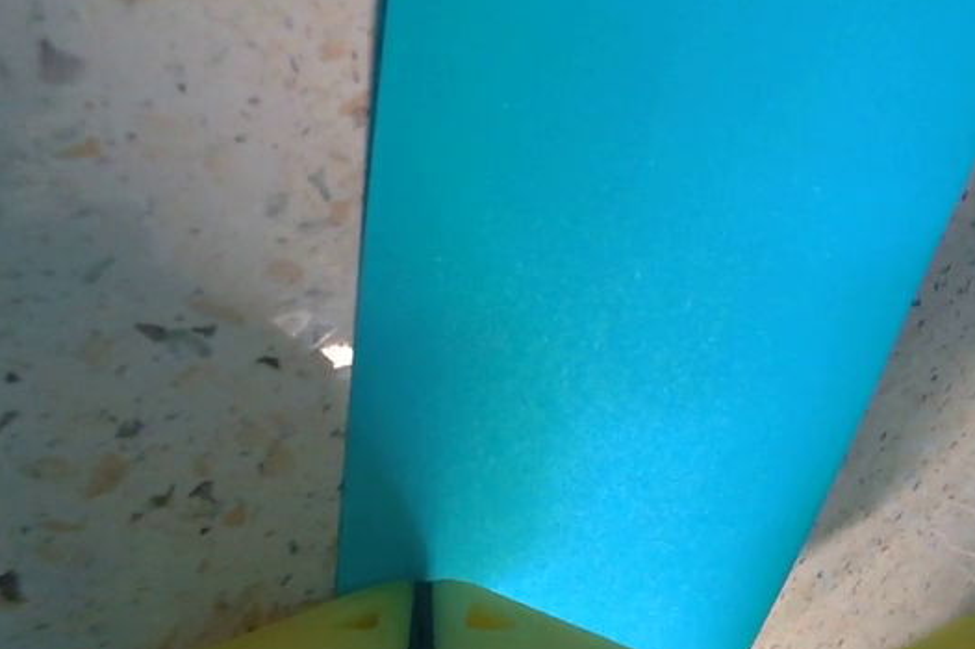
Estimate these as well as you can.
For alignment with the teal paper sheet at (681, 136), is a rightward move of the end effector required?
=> yes
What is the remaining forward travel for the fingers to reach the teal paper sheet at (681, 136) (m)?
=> about 0.020m
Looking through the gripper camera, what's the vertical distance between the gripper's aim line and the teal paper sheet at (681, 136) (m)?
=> up: 0.057m
